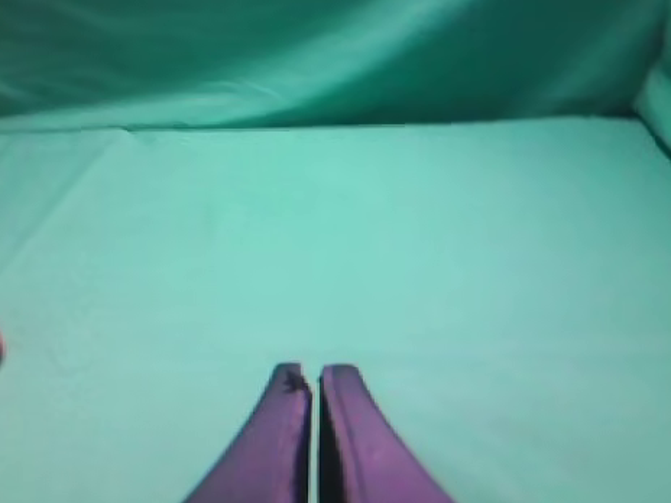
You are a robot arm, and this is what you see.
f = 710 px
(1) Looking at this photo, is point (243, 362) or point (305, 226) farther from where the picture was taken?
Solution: point (305, 226)
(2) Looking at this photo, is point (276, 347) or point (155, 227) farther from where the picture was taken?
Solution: point (155, 227)
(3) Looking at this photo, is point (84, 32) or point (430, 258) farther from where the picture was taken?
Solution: point (84, 32)
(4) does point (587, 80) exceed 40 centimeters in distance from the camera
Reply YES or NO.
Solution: YES
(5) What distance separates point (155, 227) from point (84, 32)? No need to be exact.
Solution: 24 centimeters
